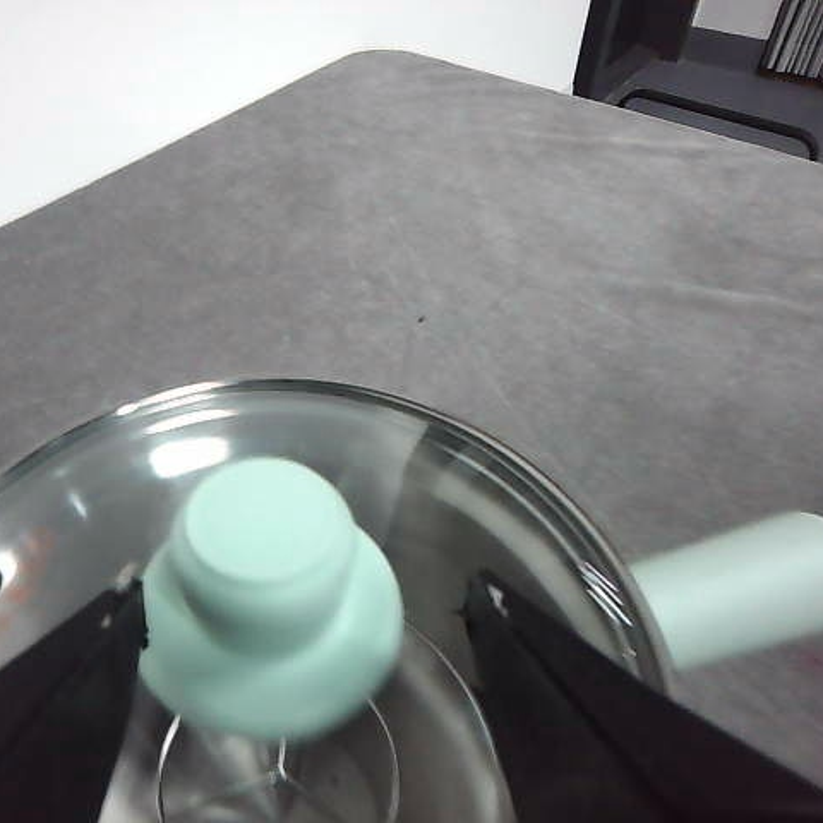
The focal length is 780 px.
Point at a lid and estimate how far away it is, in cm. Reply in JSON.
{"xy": [88, 515], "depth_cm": 19.8}
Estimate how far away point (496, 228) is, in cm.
54.6
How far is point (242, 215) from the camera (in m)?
0.561
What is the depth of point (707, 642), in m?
0.200
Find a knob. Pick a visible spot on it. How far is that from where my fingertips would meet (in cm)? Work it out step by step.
Where the fingertips would meet: at (312, 599), depth ≈ 12.3 cm
Knob: at (266, 592), depth ≈ 12.6 cm
Forward = object depth - fingertip depth = 12.6 - 12.3 = 0.3 cm
Right of the fingertips ≈ -0.7 cm
Down from the fingertips ≈ 0.0 cm
Straight-line distance = sqrt(forward^2 + right^2 + down^2) = sqrt(0.3^2 + (-0.7)^2 + 0.0^2) = 0.8 cm
